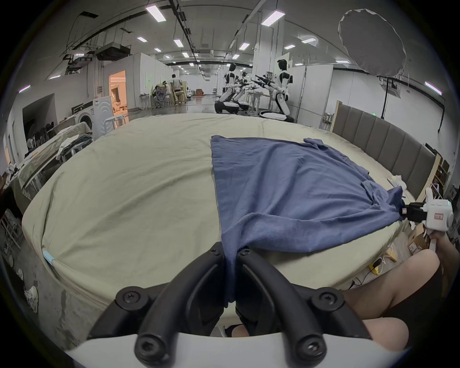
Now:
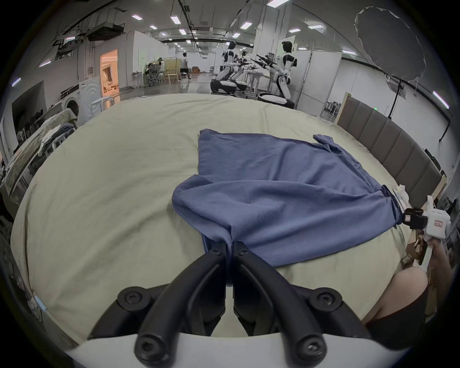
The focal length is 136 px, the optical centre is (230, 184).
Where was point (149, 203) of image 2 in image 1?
[179, 173]
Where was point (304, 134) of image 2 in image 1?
[295, 138]
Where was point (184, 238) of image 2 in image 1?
[204, 188]
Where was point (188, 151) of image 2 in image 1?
[203, 148]
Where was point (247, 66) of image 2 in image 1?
[247, 86]
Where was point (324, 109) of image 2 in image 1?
[323, 121]
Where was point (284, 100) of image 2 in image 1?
[284, 116]
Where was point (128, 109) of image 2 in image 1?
[146, 124]
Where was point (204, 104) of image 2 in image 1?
[211, 120]
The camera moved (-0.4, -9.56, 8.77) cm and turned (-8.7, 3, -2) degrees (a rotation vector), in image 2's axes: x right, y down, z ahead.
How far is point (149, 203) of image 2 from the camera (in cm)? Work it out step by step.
Match in image 1: (179, 173)
Lens distortion: too large to triangulate
Estimated depth: about 17.2 cm
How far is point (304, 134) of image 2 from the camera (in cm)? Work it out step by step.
Match in image 1: (295, 138)
Lens distortion: too large to triangulate
Estimated depth: about 47.8 cm
